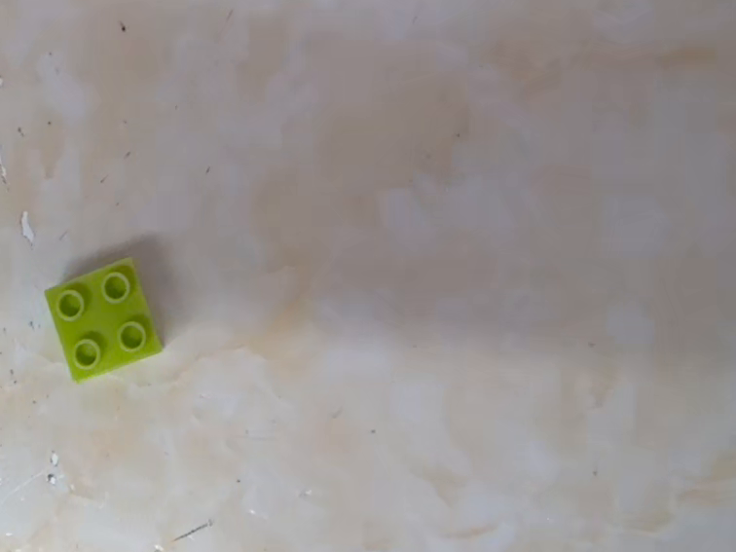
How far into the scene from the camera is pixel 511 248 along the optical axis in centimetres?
25.8

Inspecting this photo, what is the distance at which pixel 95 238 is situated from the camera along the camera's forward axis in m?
0.22

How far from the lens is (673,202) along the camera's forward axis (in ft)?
0.89

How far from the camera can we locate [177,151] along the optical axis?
0.756 feet

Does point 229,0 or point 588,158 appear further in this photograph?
point 588,158

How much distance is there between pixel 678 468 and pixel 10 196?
0.25 m

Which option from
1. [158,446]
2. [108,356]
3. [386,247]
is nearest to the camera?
[108,356]

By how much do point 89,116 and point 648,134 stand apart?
190 millimetres

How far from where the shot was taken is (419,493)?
245mm

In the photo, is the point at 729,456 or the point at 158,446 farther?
the point at 729,456

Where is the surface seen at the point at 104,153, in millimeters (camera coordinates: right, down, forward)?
(-93, -42, 224)

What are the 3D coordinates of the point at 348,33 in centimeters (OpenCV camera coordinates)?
(-1.0, -7.8, 24.8)

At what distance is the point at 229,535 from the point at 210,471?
23mm

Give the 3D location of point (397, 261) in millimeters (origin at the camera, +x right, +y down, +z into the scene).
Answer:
(7, -4, 248)

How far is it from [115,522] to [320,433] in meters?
0.08

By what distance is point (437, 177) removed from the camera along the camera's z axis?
253mm

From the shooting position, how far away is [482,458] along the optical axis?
25.1cm

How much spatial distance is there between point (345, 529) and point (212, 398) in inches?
2.52

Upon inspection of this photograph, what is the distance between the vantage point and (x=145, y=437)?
221mm

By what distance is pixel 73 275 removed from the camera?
0.22 meters

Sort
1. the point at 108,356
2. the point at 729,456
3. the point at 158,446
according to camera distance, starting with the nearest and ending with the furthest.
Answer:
the point at 108,356 → the point at 158,446 → the point at 729,456

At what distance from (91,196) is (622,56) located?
0.607 feet

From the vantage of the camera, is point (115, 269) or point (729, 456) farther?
point (729, 456)
